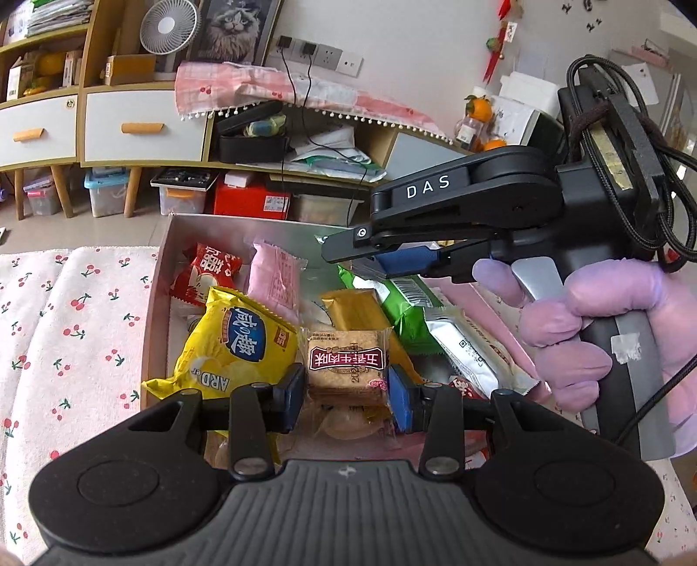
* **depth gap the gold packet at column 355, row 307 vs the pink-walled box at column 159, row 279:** 5.1 cm
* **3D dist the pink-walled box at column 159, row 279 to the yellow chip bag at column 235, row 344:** 6.9 cm
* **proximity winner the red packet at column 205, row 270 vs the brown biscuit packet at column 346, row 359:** The brown biscuit packet
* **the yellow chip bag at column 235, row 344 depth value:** 14.3 cm
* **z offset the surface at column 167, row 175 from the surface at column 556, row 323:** 66.8 cm
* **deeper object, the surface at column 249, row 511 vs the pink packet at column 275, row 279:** The pink packet at column 275, row 279
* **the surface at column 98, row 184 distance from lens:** 70.2 cm
